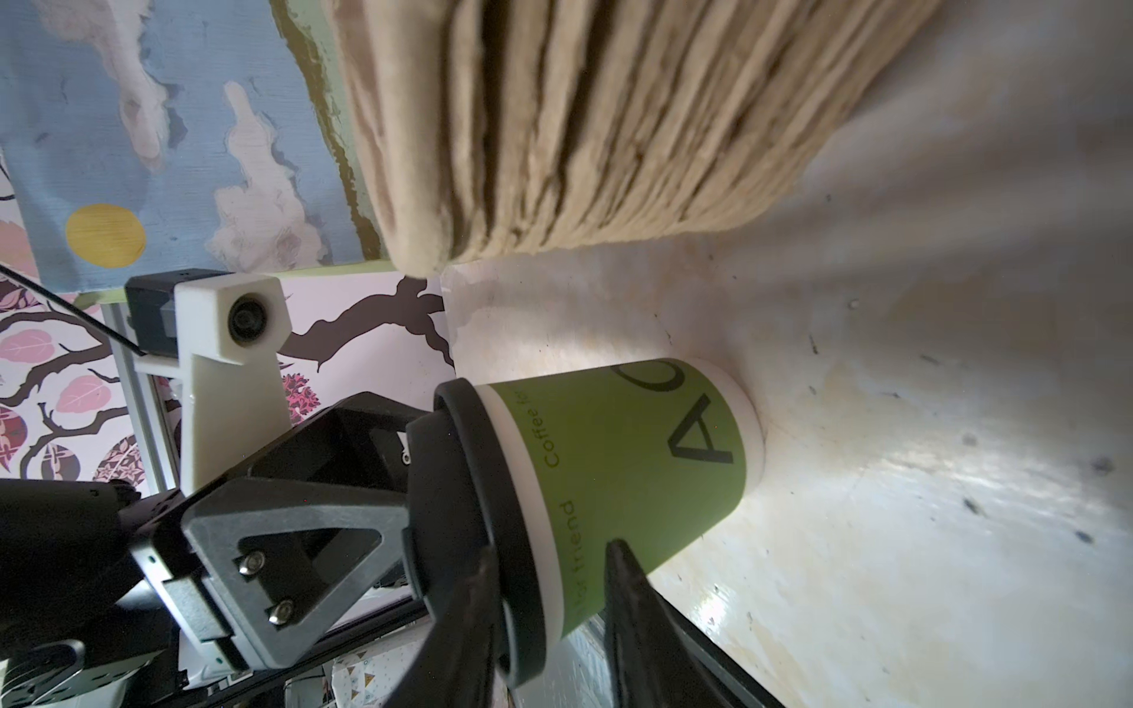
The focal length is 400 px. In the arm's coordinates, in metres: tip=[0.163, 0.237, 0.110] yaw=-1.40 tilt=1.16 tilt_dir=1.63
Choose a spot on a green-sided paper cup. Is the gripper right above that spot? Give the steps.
Green-sided paper cup: at (631, 446)
Where the gripper would land: (818, 449)
Gap right in the picture ≈ -0.019 m
Gap up in the picture ≈ 0.007 m
Picture right, in the arm's axes = (cos(yaw), sin(yaw)) = (cos(-1.40), sin(-1.40)) = (0.170, -0.985)
Picture up, in the arm's axes = (-sin(yaw), cos(yaw)) = (0.985, 0.170)
Move = gap right × picture right + gap up × picture up = -0.019 × (0.170, -0.985) + 0.007 × (0.985, 0.170) = (0.004, 0.020) m
Target = tip + move = (0.163, 0.237) + (0.004, 0.020) = (0.167, 0.257) m
Distance to move = √(0.004² + 0.020²) = 0.02040 m
Lined up (within 0.02 m)? 0.02040 ≥ 0.02, so no
